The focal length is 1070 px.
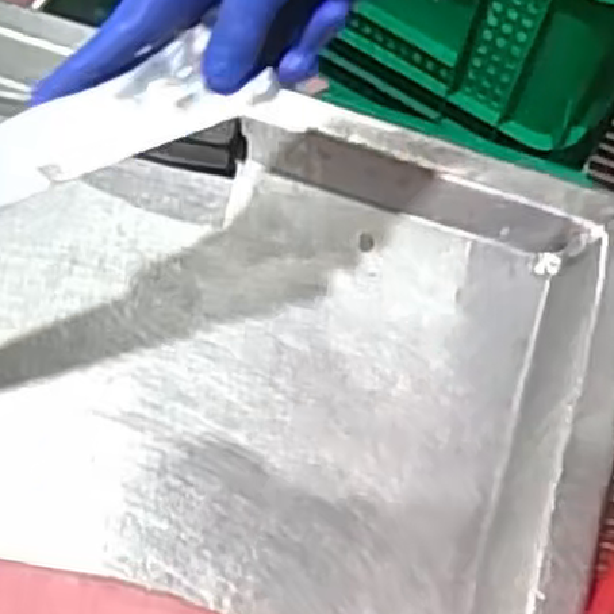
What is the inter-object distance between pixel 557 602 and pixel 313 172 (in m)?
0.285

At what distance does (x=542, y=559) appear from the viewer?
21.30 inches

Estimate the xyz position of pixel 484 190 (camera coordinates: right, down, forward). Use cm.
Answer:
(10.8, -7.2, 65.4)

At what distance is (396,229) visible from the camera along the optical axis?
65.3 cm

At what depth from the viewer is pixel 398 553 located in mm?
557

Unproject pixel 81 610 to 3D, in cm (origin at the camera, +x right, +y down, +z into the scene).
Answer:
(-9.9, 13.4, 47.6)

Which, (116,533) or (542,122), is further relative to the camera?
(542,122)

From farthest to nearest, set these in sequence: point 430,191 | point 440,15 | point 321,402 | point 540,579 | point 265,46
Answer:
point 440,15, point 430,191, point 321,402, point 540,579, point 265,46

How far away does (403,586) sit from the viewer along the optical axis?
547 mm

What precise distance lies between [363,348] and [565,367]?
0.367 feet

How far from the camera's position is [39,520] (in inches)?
21.65

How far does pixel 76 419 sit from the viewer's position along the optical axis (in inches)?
22.86

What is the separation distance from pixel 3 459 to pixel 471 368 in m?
0.263

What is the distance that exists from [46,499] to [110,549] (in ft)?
0.148

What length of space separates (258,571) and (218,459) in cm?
6.4

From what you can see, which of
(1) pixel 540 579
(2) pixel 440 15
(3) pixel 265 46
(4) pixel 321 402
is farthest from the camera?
(2) pixel 440 15

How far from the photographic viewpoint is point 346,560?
21.80 inches

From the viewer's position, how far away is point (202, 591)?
1.764ft

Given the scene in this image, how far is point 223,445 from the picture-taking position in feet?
1.907

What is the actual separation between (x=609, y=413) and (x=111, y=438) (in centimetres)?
26.5

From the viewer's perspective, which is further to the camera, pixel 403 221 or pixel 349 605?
pixel 403 221

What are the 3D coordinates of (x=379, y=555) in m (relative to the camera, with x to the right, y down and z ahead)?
(0.036, 0.126, 0.556)
